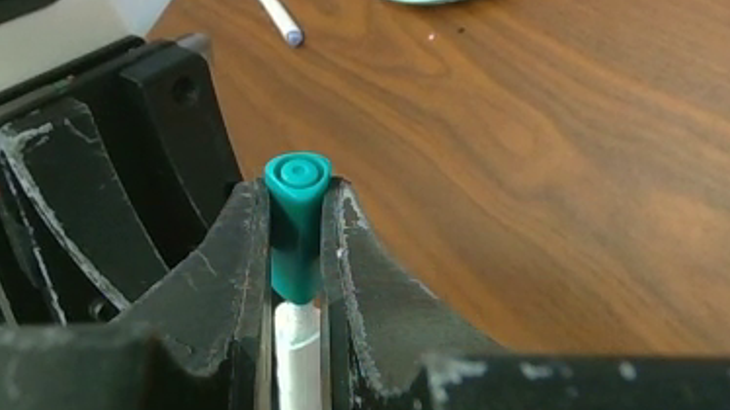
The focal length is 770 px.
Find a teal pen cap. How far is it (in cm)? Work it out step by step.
Location: (299, 174)
Edges: (297, 153), (297, 303)
Apparent size = 303 - 153 = 150 px
Physical size ≈ 2.7 cm
Depth = focal length * physical size / apparent size = 770 * 2.7 / 150 = 13.9 cm
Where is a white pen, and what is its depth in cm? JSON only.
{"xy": [278, 12], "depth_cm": 60.4}
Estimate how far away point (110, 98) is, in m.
0.20
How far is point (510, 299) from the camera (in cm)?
38.6
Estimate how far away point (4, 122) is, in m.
0.18
